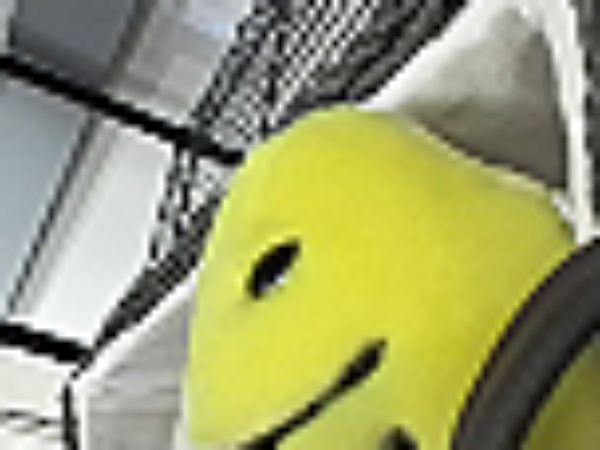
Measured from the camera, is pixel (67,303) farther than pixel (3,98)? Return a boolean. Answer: true
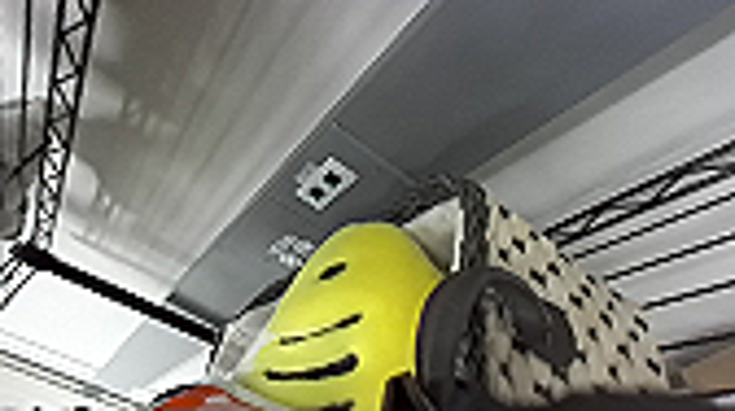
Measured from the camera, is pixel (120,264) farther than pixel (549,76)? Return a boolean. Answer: true
